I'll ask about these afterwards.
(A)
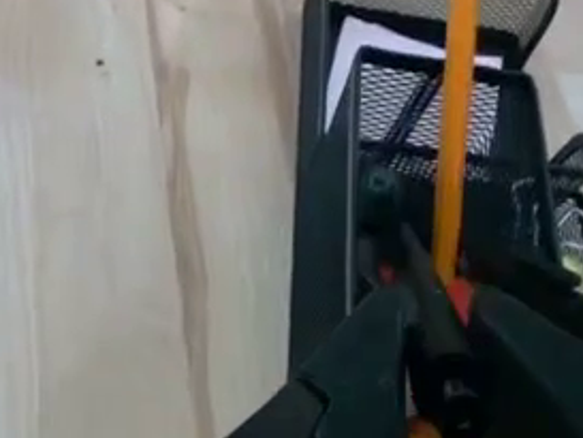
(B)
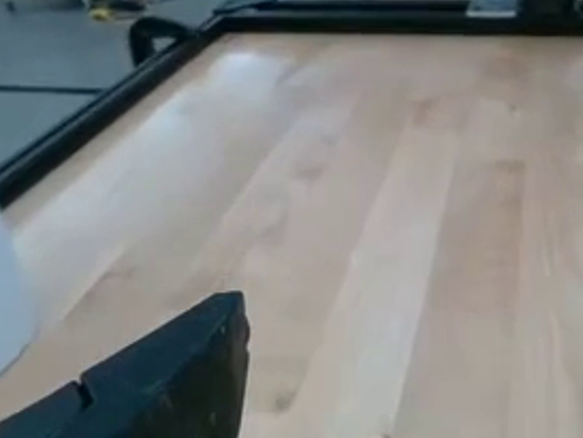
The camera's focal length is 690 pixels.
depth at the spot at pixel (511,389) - 11.8 inches
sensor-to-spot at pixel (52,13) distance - 171.3 inches
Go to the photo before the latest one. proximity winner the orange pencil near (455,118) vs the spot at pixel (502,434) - The spot at pixel (502,434)
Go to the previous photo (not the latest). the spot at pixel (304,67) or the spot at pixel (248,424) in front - The spot at pixel (248,424)
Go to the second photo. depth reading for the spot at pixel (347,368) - 12.8 inches
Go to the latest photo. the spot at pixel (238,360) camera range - 4.0 inches
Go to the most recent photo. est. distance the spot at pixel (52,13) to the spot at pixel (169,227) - 170.1 inches
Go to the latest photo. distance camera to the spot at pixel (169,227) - 17.8 inches
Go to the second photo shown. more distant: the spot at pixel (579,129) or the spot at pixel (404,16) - The spot at pixel (404,16)
